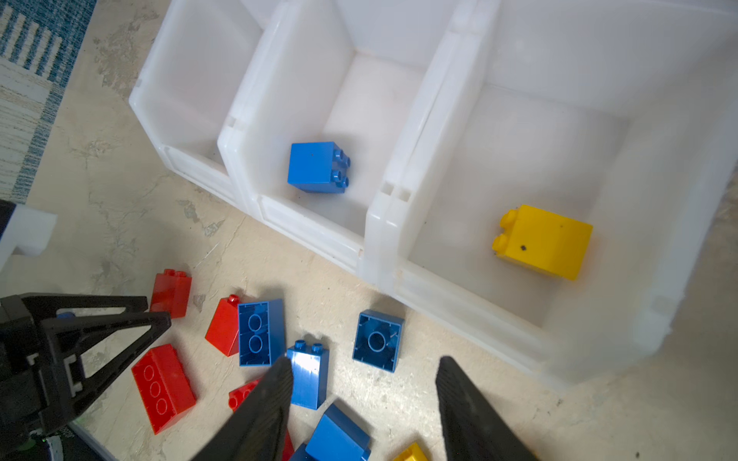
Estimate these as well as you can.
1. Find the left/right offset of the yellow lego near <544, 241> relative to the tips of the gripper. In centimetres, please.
Right: 11 centimetres.
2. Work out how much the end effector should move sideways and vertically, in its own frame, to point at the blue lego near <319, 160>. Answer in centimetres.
It's 3 centimetres left and 4 centimetres up.
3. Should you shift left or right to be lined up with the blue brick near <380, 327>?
Right.
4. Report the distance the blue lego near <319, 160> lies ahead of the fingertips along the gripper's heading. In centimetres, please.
About 14 centimetres.
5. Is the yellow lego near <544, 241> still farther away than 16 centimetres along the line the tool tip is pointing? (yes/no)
No.
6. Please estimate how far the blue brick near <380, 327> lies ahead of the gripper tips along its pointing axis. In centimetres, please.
About 8 centimetres.
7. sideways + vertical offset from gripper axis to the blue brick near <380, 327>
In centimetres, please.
Right: 1 centimetre, down: 7 centimetres.
